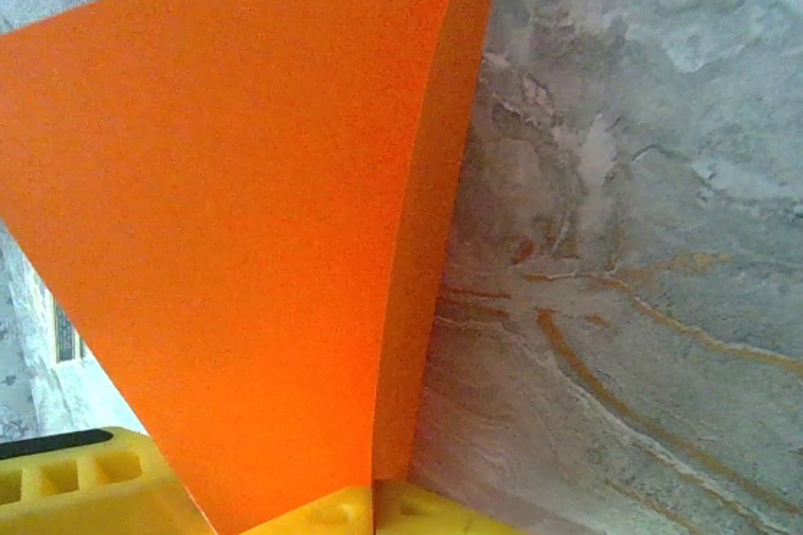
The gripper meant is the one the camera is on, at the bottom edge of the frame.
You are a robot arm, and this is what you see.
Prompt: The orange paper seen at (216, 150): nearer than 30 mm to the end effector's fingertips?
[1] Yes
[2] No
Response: 2

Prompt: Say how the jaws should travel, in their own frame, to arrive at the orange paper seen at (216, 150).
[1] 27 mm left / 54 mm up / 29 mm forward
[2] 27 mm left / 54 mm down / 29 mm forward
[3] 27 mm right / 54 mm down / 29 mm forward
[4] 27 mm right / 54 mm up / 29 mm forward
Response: 1

